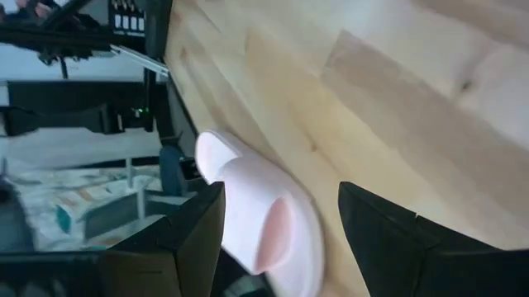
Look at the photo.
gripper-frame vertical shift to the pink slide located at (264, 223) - down by 94 millimetres
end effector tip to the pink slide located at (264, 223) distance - 142 millimetres
